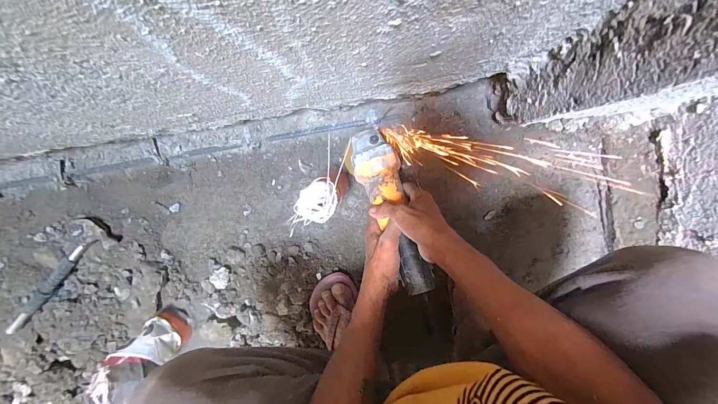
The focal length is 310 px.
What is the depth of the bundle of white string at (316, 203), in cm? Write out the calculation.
Edges: (329, 178), (290, 237)
Physical span: about 10.3 cm
Span in the image = sqrt((329 - 290)^2 + (237 - 178)^2) = 71 px
Depth = focal length * physical span / span in the image = 310 * 10.3 / 71 = 45.0 cm
